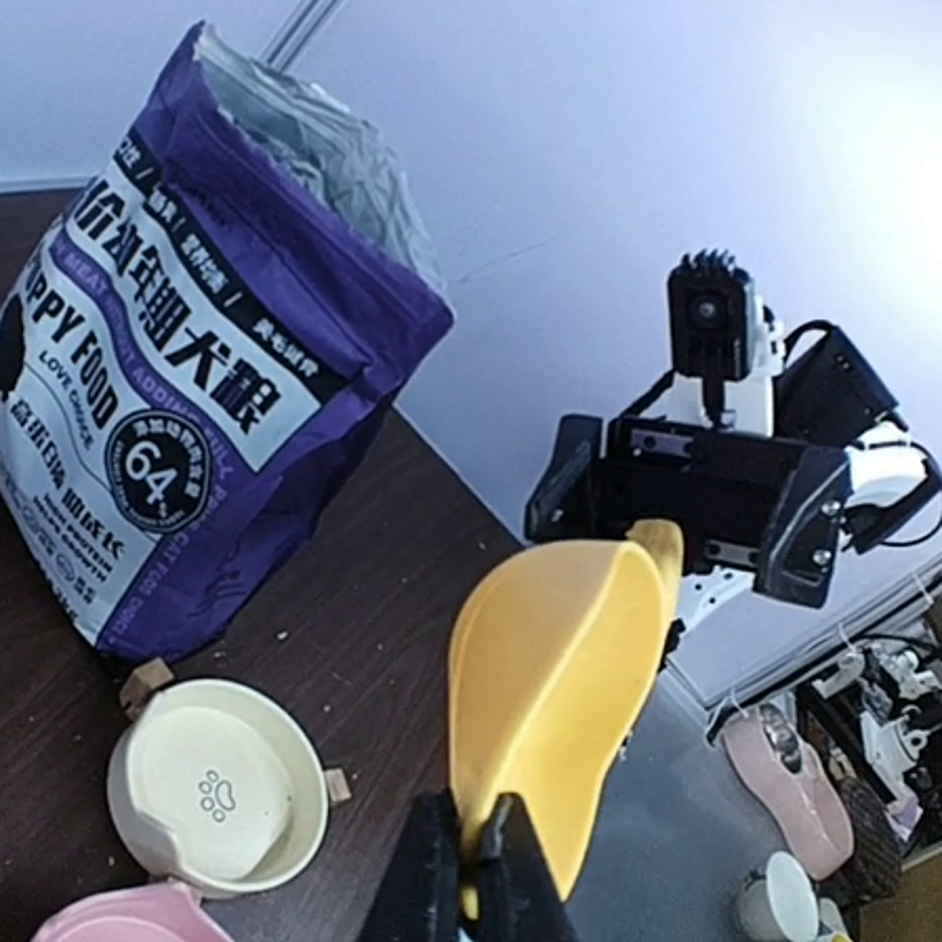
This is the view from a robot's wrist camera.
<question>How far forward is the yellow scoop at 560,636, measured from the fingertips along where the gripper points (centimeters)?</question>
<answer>2.2cm</answer>
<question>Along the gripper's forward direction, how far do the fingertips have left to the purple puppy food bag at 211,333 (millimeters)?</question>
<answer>229mm</answer>
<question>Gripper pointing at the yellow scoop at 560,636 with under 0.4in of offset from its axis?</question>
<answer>no</answer>
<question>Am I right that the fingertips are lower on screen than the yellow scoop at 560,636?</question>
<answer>yes</answer>
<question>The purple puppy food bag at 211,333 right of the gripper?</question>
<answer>no</answer>
